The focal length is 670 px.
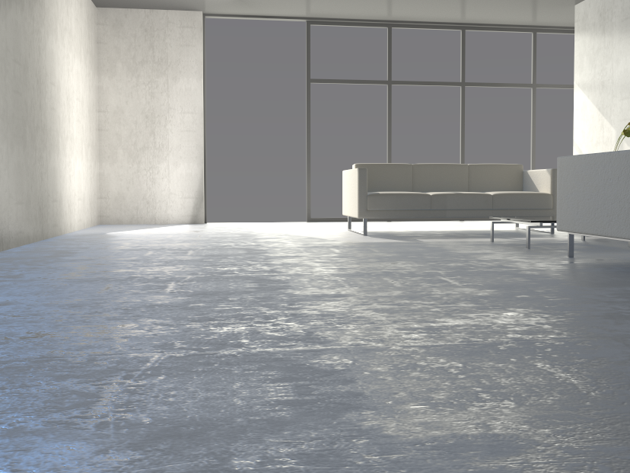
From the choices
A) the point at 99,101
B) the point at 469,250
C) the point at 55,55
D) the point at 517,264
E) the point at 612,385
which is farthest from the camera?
the point at 99,101

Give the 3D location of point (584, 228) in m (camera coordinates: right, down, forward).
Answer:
(1.47, -0.05, 3.66)

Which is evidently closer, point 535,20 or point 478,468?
point 478,468

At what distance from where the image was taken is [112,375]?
4.86 ft

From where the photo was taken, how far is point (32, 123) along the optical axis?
5168mm

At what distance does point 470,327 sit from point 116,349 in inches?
38.9

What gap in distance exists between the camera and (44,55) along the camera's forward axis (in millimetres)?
5512

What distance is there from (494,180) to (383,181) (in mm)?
1131

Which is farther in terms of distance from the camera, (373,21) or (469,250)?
(373,21)

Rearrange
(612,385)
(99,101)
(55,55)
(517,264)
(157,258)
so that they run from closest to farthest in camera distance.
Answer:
(612,385) < (517,264) < (157,258) < (55,55) < (99,101)

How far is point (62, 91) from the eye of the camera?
613 centimetres

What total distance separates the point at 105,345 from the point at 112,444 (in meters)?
0.72

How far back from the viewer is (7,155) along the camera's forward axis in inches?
181

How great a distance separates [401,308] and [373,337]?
453mm

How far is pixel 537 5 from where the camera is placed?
7592 millimetres

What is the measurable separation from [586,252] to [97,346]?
3.41 meters

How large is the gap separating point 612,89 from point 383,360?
6.30 m

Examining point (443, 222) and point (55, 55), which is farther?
point (443, 222)

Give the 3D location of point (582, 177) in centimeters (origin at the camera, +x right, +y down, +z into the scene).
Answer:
(147, -33, 367)

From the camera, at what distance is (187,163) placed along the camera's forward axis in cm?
797

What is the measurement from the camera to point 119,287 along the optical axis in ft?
9.20

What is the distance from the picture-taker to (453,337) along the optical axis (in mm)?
1840

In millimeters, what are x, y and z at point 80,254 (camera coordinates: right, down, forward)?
(-1459, 112, 4227)
